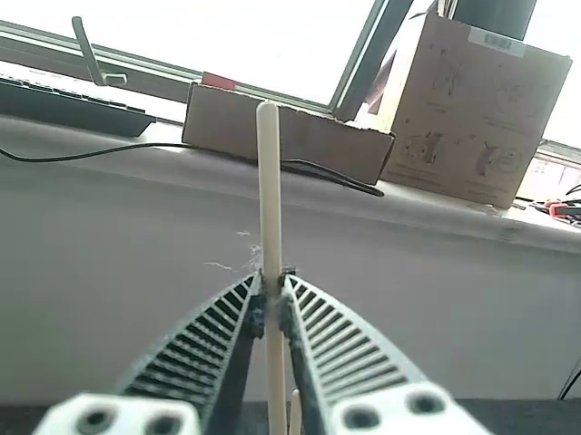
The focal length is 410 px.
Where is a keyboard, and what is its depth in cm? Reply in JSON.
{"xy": [29, 100], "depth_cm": 29.9}
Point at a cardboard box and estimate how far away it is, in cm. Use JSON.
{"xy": [470, 94], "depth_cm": 45.9}
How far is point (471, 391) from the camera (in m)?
0.569
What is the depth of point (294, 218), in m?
0.415
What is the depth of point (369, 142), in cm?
36.7
